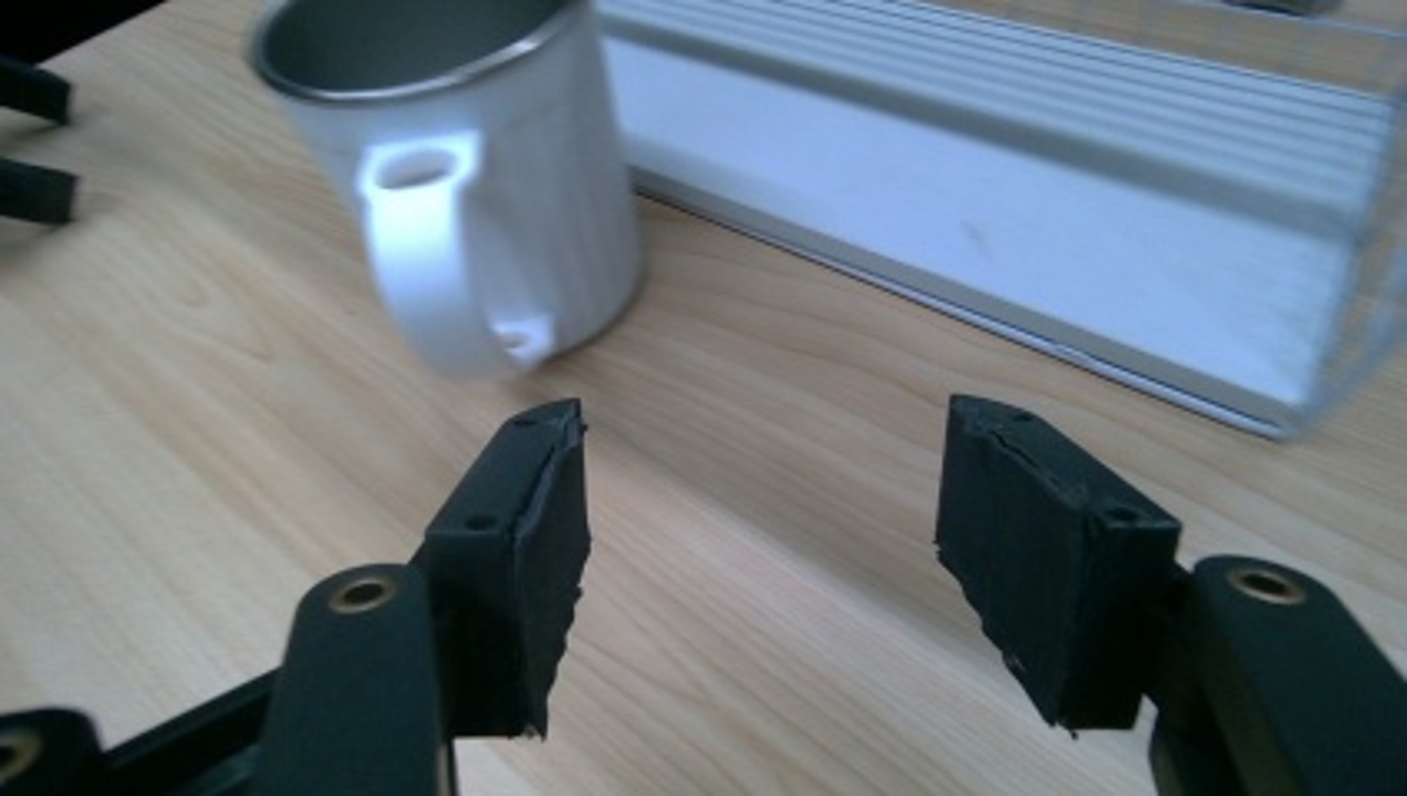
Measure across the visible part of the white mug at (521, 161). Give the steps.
True span ≈ 7.4 cm
Endpoints: (342, 198), (619, 142)
Apparent span = √((619 − 342)² + (198 − 142)²) = 283 px
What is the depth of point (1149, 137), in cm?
25.7
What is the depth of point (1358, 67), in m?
0.283
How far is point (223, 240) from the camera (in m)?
0.297
